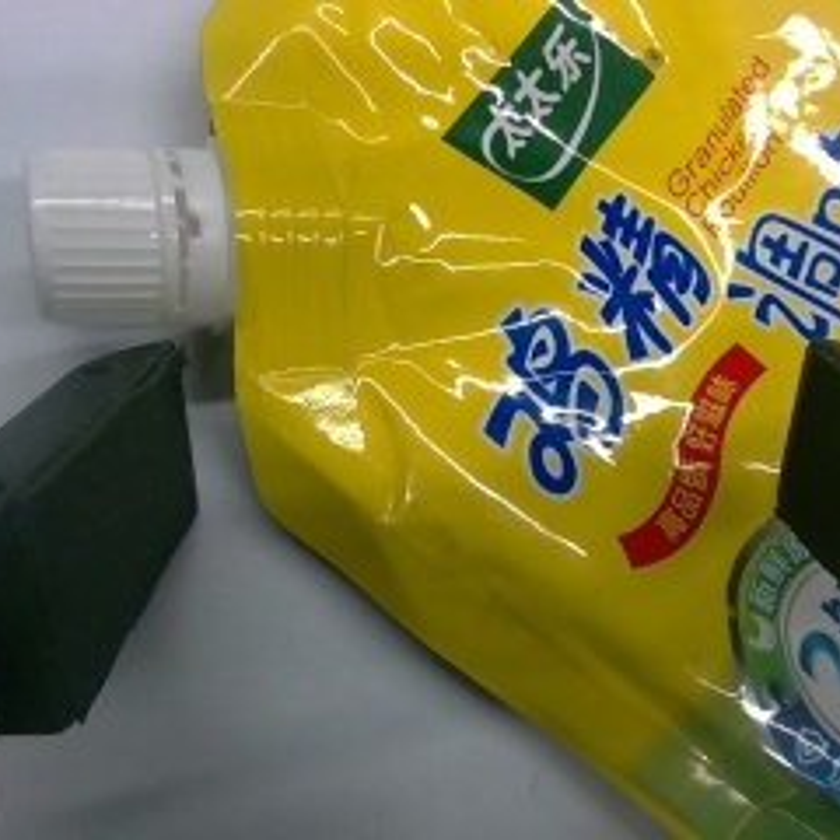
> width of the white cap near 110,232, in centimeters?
around 2.1 cm
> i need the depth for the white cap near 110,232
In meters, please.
around 0.086 m
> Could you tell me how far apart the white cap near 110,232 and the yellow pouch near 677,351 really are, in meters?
around 0.075 m
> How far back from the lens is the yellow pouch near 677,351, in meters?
around 0.108 m
